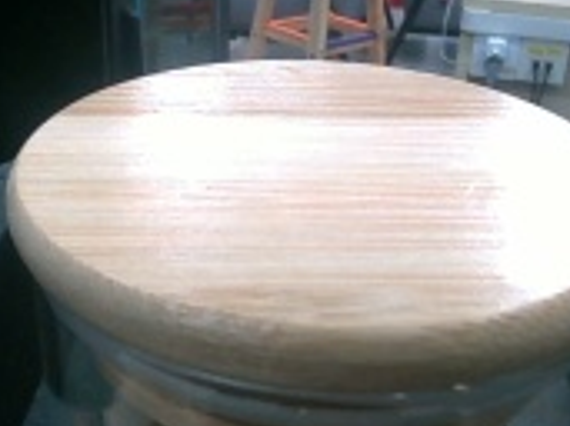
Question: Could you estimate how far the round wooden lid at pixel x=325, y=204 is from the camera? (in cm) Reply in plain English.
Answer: The depth is 7.3 cm.

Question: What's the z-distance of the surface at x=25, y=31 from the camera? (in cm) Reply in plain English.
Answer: It's about 123.2 cm away.

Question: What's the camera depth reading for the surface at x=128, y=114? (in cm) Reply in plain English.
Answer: I'd say 8.9 cm.

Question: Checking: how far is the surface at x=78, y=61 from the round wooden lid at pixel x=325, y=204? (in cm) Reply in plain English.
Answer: It comes to 125.3 cm.

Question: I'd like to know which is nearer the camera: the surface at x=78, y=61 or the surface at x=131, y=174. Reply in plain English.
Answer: The surface at x=131, y=174, by the look of it.

